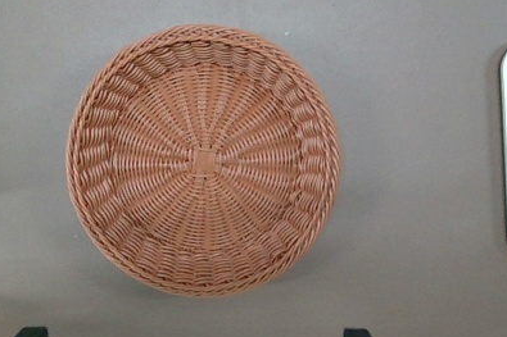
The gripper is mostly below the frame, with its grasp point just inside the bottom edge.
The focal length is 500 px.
remaining end effector advance to the basket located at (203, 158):
41.7 cm
the basket vertical displacement from end effector boresight, wrist camera:
0.5 cm up
